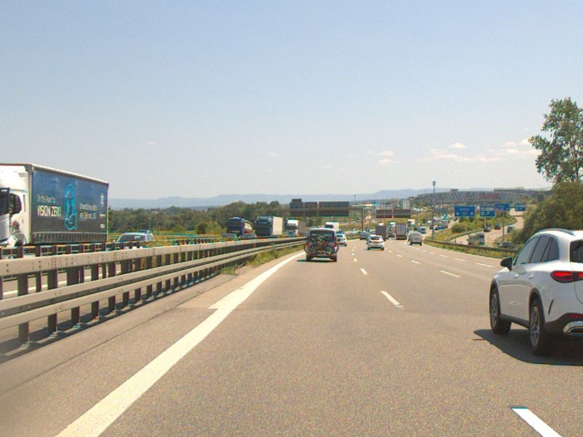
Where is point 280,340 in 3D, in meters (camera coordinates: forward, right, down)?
(13.76, -0.15, 1.67)

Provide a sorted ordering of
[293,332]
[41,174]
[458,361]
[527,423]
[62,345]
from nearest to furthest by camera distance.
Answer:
[527,423], [458,361], [62,345], [293,332], [41,174]

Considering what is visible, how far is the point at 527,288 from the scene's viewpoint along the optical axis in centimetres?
1341

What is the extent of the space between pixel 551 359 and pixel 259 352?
3.72m

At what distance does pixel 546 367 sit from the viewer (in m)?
11.3

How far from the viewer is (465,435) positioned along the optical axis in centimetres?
733

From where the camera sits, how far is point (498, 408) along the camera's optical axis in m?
8.52

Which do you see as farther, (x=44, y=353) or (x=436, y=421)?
(x=44, y=353)

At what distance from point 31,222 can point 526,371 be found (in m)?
32.0

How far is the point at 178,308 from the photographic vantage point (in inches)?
757

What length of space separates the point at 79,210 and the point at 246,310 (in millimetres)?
30350

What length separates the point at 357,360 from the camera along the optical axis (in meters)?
11.7

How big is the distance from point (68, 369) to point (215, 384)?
1918mm

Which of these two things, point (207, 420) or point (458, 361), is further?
point (458, 361)

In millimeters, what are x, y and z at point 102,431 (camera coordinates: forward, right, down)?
(7479, -1459, 1567)

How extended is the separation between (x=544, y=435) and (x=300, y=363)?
4.52m

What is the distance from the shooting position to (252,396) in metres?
8.99

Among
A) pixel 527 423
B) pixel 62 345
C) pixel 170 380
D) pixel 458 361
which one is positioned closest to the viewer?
pixel 527 423

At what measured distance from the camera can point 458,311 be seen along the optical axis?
64.5ft

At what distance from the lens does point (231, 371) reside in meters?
10.6

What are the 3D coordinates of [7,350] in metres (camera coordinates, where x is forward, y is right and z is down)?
(12.28, -3.58, 1.59)

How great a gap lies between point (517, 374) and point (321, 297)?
12712mm
